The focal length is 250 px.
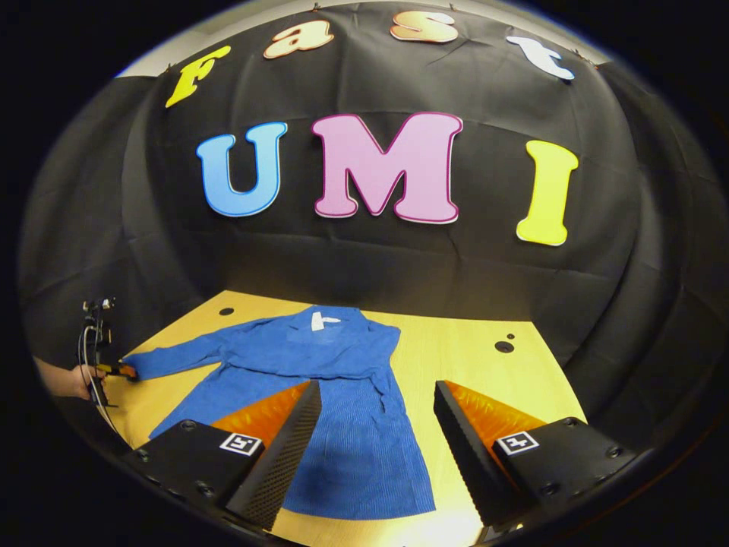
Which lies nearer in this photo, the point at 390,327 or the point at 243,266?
the point at 390,327

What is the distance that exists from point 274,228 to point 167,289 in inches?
25.63

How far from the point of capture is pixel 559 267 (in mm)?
568

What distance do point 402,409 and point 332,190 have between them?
1.981 feet

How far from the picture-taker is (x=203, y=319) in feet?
2.245

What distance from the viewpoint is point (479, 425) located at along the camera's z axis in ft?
0.269

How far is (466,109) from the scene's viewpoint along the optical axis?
46.0cm

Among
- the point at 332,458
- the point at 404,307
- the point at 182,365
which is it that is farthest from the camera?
the point at 404,307

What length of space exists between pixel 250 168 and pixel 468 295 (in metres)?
0.790

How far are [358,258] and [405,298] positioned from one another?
0.197 meters

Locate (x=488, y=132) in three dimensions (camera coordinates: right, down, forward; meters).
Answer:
(0.316, -0.419, 0.472)

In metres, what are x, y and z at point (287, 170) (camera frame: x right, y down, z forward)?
(-0.220, -0.331, 0.612)

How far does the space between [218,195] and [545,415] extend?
1.132 m

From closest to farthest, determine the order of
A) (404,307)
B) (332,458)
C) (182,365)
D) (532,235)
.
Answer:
(332,458) < (182,365) < (532,235) < (404,307)

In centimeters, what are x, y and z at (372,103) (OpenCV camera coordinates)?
(1.6, -51.1, 49.8)

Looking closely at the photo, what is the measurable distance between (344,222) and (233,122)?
563 millimetres

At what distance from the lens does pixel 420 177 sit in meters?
0.551

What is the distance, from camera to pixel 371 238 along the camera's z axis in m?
0.655

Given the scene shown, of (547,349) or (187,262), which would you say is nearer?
(547,349)

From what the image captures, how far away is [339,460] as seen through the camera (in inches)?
11.06

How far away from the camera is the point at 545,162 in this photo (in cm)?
45.8

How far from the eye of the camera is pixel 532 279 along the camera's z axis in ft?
1.988

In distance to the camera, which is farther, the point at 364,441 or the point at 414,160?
the point at 414,160
